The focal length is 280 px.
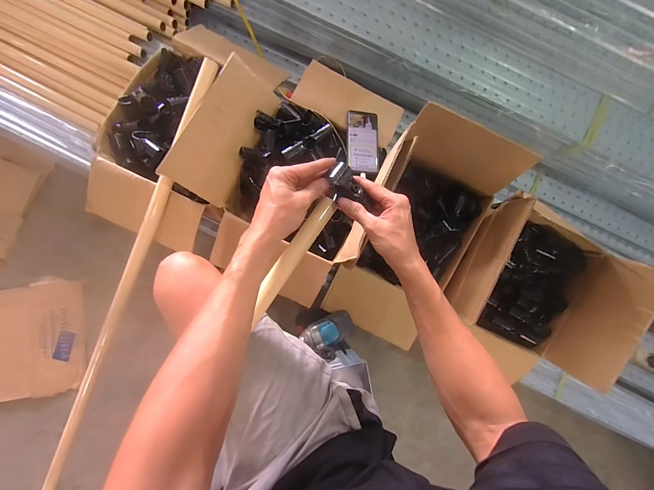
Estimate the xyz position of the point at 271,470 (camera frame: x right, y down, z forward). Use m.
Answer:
(-0.073, 0.294, 0.364)

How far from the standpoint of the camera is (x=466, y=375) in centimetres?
34.2

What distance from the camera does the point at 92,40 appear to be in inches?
30.35

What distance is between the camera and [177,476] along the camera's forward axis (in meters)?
0.213

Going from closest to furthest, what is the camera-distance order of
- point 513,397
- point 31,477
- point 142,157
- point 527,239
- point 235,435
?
point 513,397
point 235,435
point 142,157
point 527,239
point 31,477

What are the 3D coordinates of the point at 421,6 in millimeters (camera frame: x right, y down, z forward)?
(260, -654, 765)

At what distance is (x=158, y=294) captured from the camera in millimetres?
396

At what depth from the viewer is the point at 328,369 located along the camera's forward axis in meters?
0.482

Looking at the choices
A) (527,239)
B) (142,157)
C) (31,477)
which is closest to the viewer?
(142,157)

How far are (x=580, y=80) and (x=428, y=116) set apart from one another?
544mm

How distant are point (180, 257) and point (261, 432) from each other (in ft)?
0.898

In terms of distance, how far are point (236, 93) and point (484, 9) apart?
2.208 feet

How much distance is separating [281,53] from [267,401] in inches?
38.55

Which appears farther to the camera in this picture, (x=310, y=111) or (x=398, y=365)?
(x=398, y=365)

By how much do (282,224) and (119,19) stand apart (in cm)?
89.6

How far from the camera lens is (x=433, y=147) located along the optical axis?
63.3 cm

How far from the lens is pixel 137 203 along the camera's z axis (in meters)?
0.629

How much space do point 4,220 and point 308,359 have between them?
1037 mm

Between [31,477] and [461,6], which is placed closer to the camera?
[461,6]

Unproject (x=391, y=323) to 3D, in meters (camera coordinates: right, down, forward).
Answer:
(0.162, 0.200, 0.706)

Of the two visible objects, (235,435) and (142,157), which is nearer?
(235,435)

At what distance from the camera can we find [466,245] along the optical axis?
0.721 metres

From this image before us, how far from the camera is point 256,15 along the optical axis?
826 millimetres
